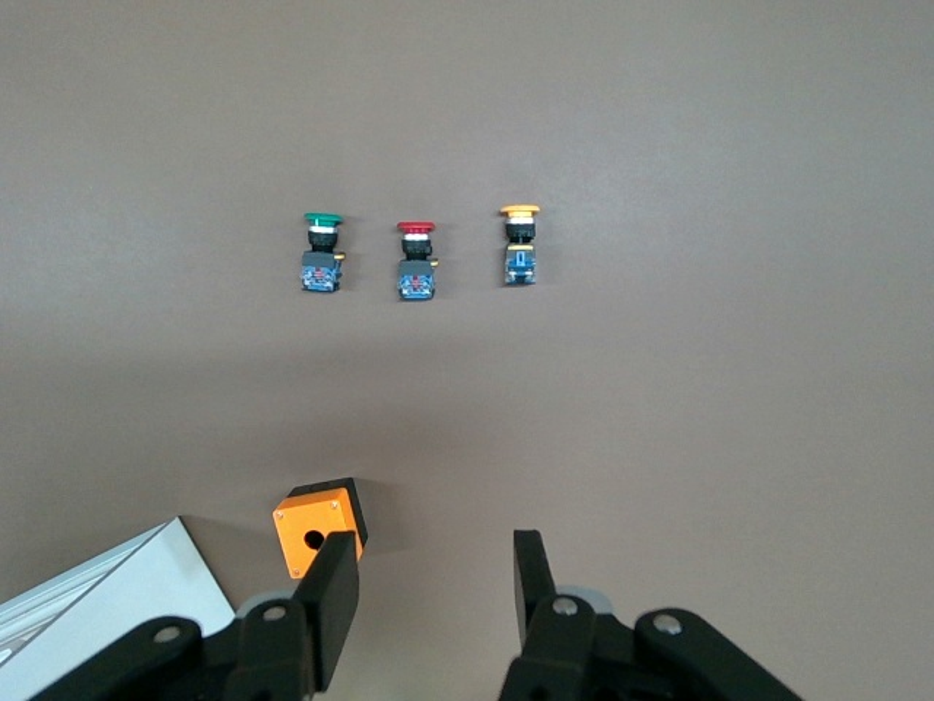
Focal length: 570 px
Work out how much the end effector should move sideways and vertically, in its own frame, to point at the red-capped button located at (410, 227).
4.4 cm left / 13.7 cm up
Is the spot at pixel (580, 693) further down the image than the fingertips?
yes
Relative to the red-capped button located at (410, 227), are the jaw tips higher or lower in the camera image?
lower
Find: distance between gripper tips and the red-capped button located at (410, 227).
44.0 cm
